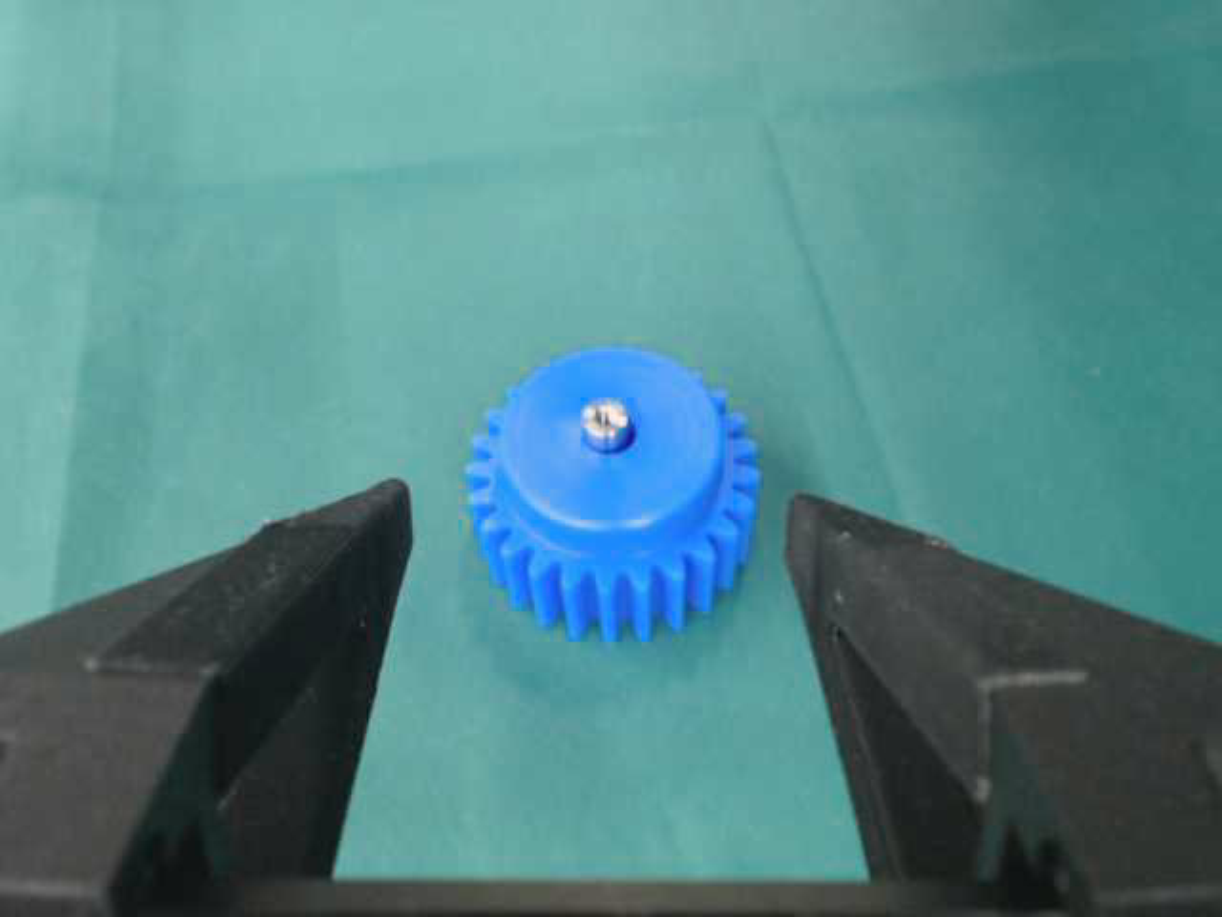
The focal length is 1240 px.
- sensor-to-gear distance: 30.9 centimetres
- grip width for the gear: 7.6 centimetres
